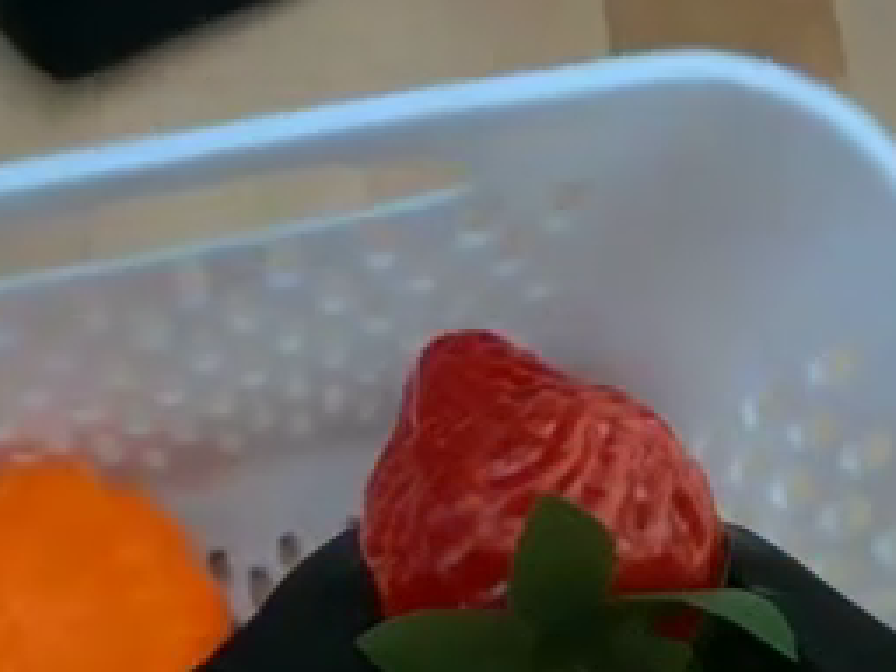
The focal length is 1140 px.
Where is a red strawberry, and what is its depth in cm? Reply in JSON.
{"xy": [530, 470], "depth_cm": 8.5}
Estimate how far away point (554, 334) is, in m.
0.158
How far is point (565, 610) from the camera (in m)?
0.081
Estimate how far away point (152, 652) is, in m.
0.137
